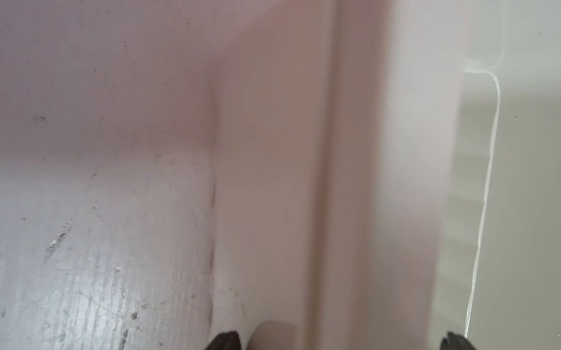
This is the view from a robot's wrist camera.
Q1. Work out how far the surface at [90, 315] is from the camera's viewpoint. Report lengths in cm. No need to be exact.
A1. Approximately 16 centimetres.

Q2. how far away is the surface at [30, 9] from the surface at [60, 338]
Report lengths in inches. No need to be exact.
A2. Approximately 5 inches.

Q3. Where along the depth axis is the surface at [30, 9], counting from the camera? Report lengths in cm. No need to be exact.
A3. Approximately 13 centimetres.

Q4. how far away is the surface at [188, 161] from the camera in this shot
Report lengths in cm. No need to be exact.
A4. Approximately 17 centimetres.

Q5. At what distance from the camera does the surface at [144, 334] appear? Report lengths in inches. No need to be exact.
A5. Approximately 7 inches.

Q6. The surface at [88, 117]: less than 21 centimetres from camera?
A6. Yep.

